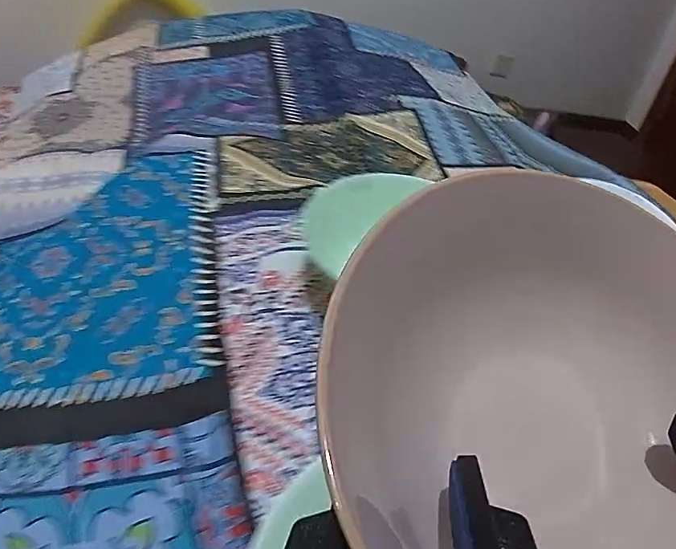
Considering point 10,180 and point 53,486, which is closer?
point 53,486

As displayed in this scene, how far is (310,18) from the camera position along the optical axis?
2.447ft

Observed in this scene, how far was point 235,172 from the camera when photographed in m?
0.44

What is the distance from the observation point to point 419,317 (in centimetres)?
13.4

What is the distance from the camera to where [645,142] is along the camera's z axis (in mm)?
1971

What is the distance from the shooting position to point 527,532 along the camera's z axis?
0.08 meters

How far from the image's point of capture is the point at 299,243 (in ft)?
1.17

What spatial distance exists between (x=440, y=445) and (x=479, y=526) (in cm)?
4.6

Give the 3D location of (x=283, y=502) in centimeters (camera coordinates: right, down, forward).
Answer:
(-2.6, 9.7, 19.5)

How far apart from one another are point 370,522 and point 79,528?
20.1 cm

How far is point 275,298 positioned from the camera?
31.7 cm

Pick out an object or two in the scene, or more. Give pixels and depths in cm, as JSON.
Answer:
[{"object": "large pink bowl", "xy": [541, 352], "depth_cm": 15.1}, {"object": "small green bowl", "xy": [356, 216], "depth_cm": 35.2}, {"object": "blue patchwork bedspread", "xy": [75, 312], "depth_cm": 31.1}]

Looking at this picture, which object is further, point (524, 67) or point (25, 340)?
point (524, 67)

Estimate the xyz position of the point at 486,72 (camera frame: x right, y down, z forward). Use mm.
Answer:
(542, -801, 1742)

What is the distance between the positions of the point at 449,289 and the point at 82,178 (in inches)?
19.46

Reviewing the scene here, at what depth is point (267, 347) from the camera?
28.9 cm

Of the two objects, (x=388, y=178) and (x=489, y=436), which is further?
(x=388, y=178)
